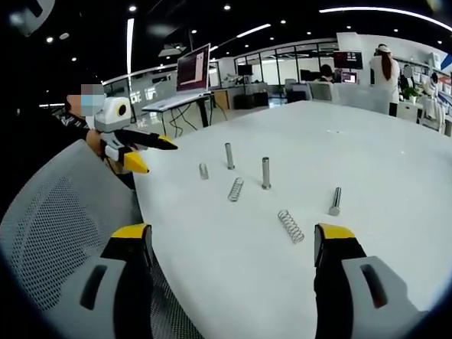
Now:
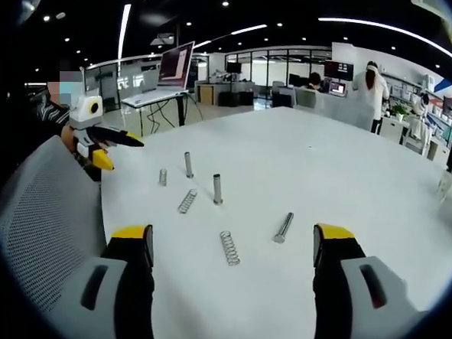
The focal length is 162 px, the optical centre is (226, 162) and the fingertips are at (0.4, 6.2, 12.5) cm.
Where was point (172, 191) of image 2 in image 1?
[217, 183]
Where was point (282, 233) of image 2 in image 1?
[336, 205]
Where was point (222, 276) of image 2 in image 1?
[286, 255]
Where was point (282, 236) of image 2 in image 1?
[337, 208]
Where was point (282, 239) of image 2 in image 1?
[337, 210]
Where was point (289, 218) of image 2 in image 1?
[337, 192]
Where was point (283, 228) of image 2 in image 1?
[335, 201]
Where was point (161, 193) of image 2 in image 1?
[205, 186]
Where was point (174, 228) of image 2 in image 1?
[226, 216]
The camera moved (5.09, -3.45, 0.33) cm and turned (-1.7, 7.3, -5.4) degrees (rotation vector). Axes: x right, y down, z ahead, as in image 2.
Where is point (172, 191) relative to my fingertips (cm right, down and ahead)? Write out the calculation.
Match in image 1: (217, 183)
Lens distortion: too large to triangulate
Depth by eye ≈ 33.6 cm
Right of the camera ≈ -11.7 cm
Down from the camera ≈ 6.4 cm
From the fingertips = (right, down, depth) - fingertips = (-11.7, 6.4, 33.6) - (0.4, 6.2, 12.5) = (-12.1, 0.2, 21.1) cm
Would the fingertips close on that exact spot? no
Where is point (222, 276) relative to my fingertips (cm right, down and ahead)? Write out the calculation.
Match in image 1: (286, 255)
Lens distortion: too large to triangulate
Depth by eye ≈ 17.1 cm
Right of the camera ≈ -0.4 cm
Down from the camera ≈ 14.8 cm
From the fingertips = (right, down, depth) - fingertips = (-0.4, 14.8, 17.1) - (0.4, 6.2, 12.5) = (-0.8, 8.6, 4.6) cm
Would the fingertips close on that exact spot? no
